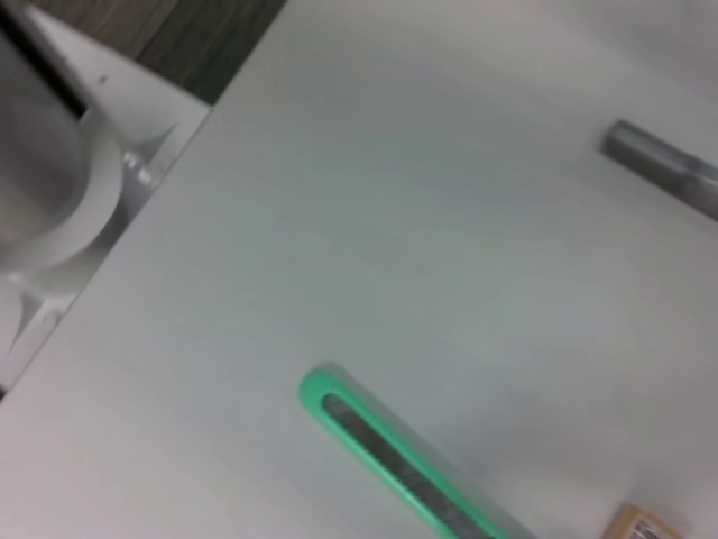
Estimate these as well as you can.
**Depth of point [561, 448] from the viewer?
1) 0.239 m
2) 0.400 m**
1)

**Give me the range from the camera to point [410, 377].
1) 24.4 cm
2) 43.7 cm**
1)

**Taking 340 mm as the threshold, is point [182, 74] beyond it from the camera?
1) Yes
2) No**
1)

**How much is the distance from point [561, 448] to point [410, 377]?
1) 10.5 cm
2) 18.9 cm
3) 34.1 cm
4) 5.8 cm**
4)

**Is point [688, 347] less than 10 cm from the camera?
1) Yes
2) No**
2)

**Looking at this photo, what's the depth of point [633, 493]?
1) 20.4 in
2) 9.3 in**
2)

